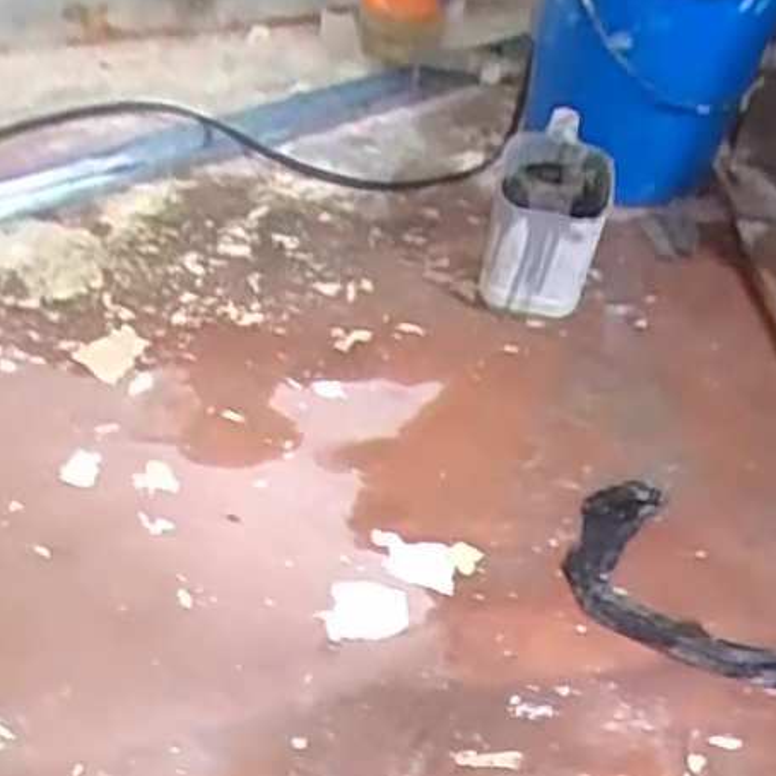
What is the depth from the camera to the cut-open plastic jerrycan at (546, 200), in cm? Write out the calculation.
Edges: (570, 108), (528, 318)
True size across the view ≈ 20.1 cm
Size in the image = sqrt((570 - 528)^2 + (318 - 108)^2) = 214 px
Focal length ≈ 1060 px
Distance from the camera = focal length * true size / size in the image = 1060 * 20.1 / 214 = 99.6 cm
